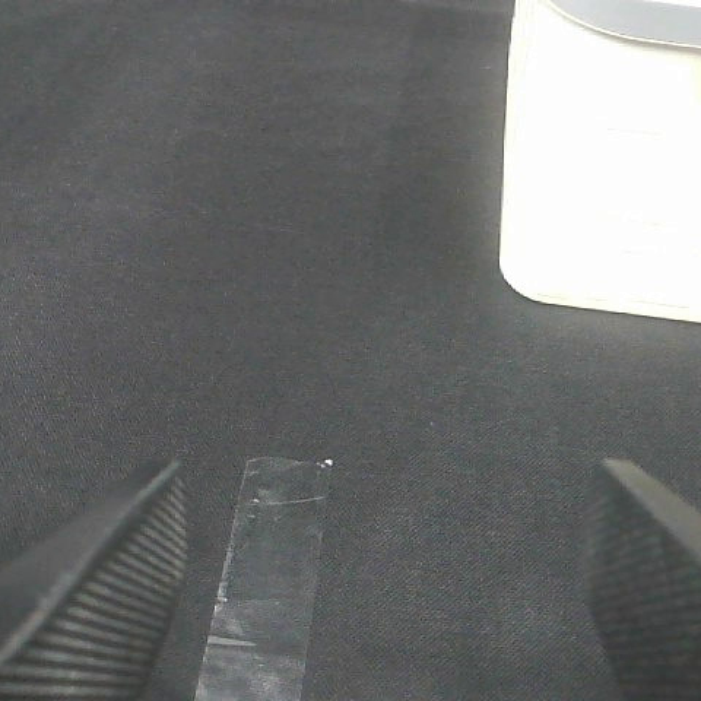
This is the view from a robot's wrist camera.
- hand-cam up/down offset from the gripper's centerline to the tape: Down by 16 centimetres.
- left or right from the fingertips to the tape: Left.
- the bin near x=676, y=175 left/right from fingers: Right by 15 centimetres.
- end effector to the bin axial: 26 centimetres.
